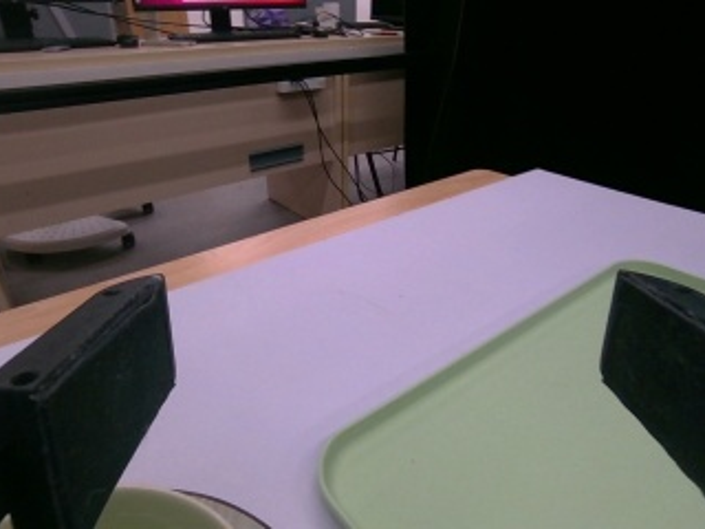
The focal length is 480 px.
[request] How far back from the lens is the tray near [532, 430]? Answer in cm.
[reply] 28.4 centimeters
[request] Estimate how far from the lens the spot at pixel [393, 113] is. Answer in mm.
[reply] 1774 millimeters
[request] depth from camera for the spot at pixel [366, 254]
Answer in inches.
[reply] 19.1 inches
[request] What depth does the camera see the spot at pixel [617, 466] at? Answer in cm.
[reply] 26.2 centimeters
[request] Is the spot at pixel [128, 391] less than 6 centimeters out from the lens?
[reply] no
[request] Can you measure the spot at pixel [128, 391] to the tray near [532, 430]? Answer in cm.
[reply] 26.2 centimeters
